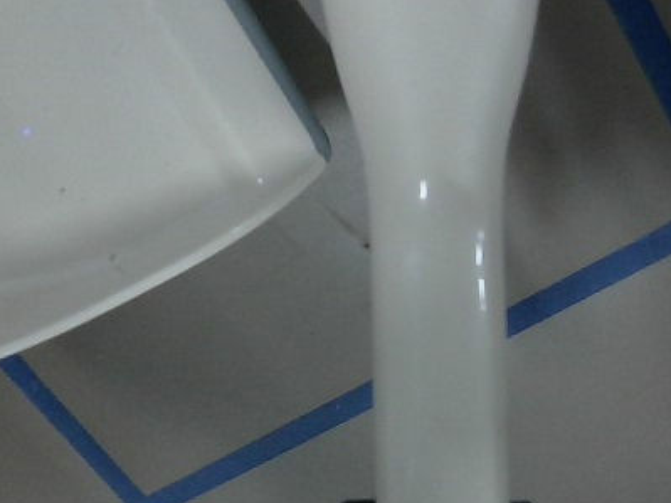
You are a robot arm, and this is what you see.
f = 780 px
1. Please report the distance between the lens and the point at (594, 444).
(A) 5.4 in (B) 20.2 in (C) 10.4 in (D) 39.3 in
(C) 10.4 in
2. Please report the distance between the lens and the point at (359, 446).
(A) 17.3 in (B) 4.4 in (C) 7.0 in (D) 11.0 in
(D) 11.0 in
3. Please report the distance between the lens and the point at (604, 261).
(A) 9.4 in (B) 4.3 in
(A) 9.4 in
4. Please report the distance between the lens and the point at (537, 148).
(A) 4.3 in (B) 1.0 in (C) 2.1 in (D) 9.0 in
(D) 9.0 in
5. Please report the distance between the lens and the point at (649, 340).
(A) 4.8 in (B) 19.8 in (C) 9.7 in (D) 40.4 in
(C) 9.7 in
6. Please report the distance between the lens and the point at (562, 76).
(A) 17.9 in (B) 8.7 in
(B) 8.7 in
